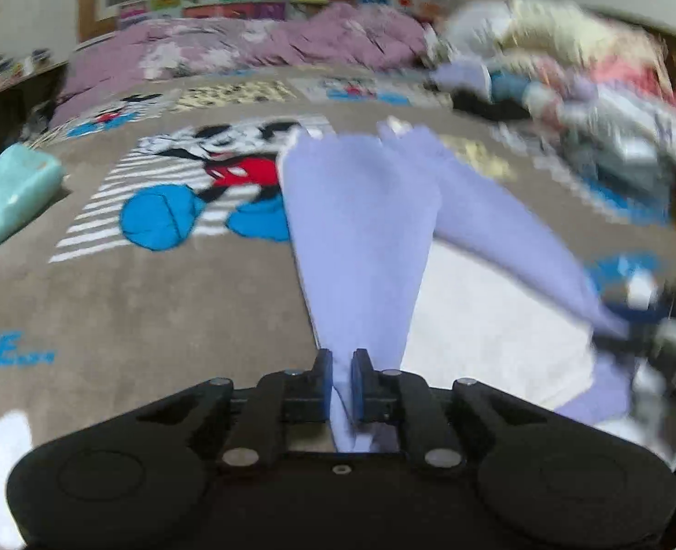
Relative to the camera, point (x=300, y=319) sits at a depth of 190 mm.
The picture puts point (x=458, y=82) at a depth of 777 mm.
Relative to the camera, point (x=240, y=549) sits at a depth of 35 mm.
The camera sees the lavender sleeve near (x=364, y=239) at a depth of 225 mm.
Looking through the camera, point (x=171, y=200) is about 281 mm away.
